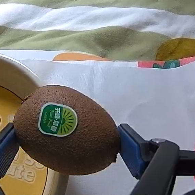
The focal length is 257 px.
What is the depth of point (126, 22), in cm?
50.6
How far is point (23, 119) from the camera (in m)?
0.127
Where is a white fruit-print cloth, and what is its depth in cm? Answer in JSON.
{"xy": [148, 90], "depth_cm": 22.7}
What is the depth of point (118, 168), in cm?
19.2
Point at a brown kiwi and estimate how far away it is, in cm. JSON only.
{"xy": [66, 127], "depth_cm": 11.9}
